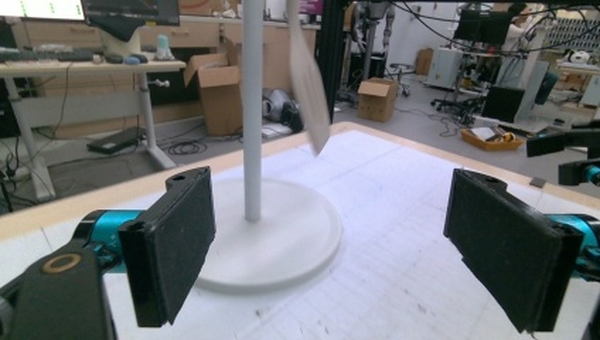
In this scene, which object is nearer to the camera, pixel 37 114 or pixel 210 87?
pixel 37 114

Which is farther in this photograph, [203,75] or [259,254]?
[203,75]

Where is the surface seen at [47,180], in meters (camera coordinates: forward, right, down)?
(1.530, -1.270, 0.053)

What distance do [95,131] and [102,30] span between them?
42.05 inches

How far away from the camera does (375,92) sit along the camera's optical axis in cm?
291.3

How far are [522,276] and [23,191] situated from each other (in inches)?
78.21

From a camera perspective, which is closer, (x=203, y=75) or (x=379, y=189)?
(x=379, y=189)

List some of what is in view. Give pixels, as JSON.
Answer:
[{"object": "spatula blade", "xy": [309, 85]}]

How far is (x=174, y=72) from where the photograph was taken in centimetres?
251.2

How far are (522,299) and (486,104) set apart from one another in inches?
143.99

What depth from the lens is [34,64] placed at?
3.884ft

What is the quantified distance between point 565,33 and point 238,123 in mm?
3220

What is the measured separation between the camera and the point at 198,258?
0.284 feet

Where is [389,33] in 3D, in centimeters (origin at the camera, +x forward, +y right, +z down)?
(353.1, 103.5, -157.8)

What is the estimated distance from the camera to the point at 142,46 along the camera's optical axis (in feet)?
5.691

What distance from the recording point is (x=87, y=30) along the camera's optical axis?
1901mm

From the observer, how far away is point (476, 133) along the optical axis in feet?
8.423

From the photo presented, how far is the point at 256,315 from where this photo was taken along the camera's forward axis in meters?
0.258
